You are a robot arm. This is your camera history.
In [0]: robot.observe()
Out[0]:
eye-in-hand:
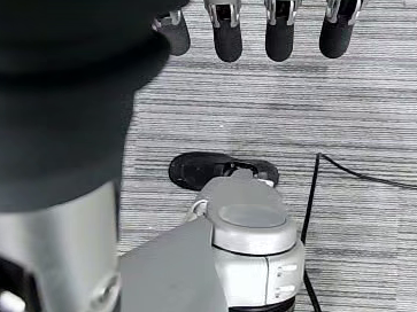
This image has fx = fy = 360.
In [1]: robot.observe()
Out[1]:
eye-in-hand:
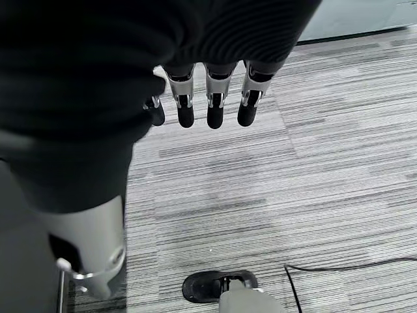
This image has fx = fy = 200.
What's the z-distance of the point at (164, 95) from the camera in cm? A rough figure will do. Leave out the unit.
76
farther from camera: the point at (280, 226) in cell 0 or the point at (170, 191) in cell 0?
point at (170, 191) in cell 0
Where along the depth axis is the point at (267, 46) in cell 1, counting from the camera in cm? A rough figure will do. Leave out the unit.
8
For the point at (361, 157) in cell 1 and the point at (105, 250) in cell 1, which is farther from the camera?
point at (361, 157) in cell 1
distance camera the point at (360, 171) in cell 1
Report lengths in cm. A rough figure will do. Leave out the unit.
60
